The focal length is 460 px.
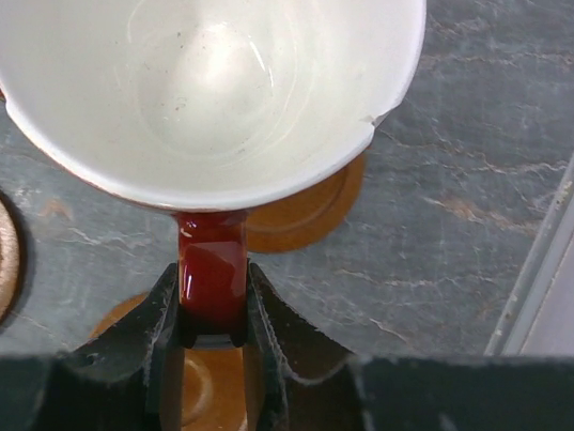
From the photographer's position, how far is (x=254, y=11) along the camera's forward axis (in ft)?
0.50

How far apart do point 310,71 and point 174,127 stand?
0.05 m

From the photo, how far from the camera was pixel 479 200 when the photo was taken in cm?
29.4

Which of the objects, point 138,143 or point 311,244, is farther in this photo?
point 311,244

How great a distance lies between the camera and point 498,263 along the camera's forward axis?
0.956ft

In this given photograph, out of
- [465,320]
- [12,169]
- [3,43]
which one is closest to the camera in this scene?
[3,43]

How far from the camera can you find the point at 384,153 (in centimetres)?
28.9

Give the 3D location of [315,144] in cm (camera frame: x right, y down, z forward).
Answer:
(0.7, -2.0, 13.2)

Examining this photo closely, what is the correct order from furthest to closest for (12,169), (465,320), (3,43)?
(465,320) → (12,169) → (3,43)

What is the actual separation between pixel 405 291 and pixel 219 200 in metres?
0.20

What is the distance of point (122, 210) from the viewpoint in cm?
26.0

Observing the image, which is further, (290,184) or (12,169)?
(12,169)

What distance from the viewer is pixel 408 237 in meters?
0.28

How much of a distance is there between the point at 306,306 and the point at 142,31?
0.18 m

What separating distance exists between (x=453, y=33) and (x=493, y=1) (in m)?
0.03

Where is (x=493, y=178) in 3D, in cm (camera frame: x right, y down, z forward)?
(12.2, -2.2, 29.7)

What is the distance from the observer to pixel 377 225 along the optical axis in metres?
0.28

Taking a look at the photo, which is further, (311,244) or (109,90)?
(311,244)

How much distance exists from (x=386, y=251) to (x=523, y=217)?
86mm

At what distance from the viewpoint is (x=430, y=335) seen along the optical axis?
11.00 inches

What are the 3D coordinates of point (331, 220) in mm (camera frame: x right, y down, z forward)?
(25, 3, 272)

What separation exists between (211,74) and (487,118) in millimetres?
209

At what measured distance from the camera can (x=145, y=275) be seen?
257 millimetres
